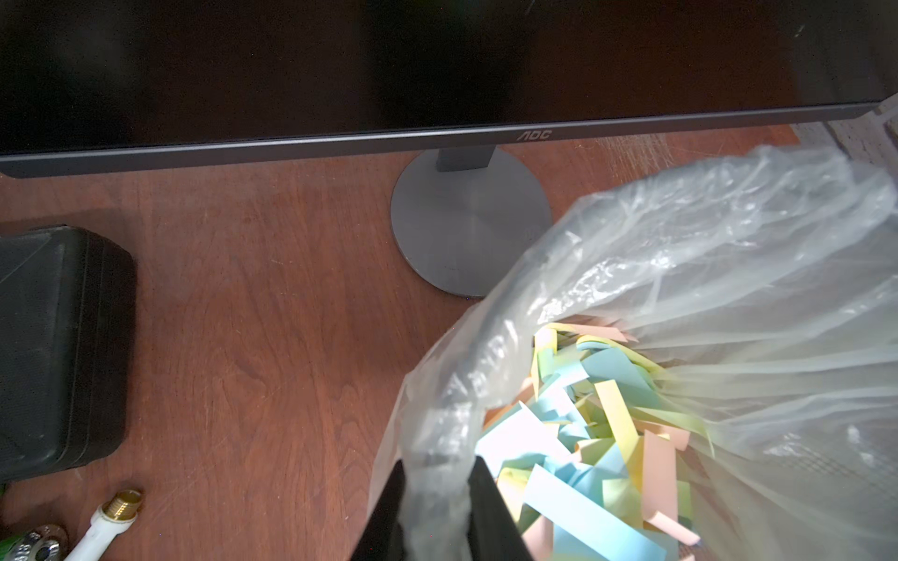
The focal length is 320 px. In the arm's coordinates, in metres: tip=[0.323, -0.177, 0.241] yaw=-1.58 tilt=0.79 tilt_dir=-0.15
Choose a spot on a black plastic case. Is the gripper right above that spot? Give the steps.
Black plastic case: pixel (73, 394)
Spot straight below the gripper: (443, 462)
Error right in the picture ~ -0.256 m
Error up in the picture ~ 0.019 m
Picture right, in the arm's axes = (cos(yaw), sin(yaw)) = (cos(-1.58), sin(-1.58)) = (-0.009, -1.000)
Picture up, in the arm's axes = (-sin(yaw), cos(yaw)) = (1.000, -0.009)
Move = error right * picture right + error up * picture up = -0.256 * (-0.009, -1.000) + 0.019 * (1.000, -0.009) = (0.021, 0.256) m
New position = tip + move = (0.323, -0.177) + (0.021, 0.256) = (0.344, 0.079) m
Distance to move = sqrt(0.021**2 + 0.256**2) = 0.257 m
Lined up (within 0.02 m)? 0.257 >= 0.02, so no
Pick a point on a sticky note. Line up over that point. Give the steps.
Sticky note: pixel (575, 515)
Spot straight below the gripper: (443, 462)
Error right in the picture ~ 0.082 m
Error up in the picture ~ -0.040 m
Picture right, in the arm's axes = (cos(yaw), sin(yaw)) = (cos(-1.58), sin(-1.58)) = (-0.009, -1.000)
Picture up, in the arm's axes = (-sin(yaw), cos(yaw)) = (1.000, -0.009)
Move = error right * picture right + error up * picture up = 0.082 * (-0.009, -1.000) + (-0.040) * (1.000, -0.009) = (-0.041, -0.082) m
New position = tip + move = (0.323, -0.177) + (-0.041, -0.082) = (0.282, -0.259) m
Distance to move = sqrt((-0.041)**2 + (-0.082)**2) = 0.092 m
Already lined up (within 0.02 m)? 0.092 >= 0.02, so no
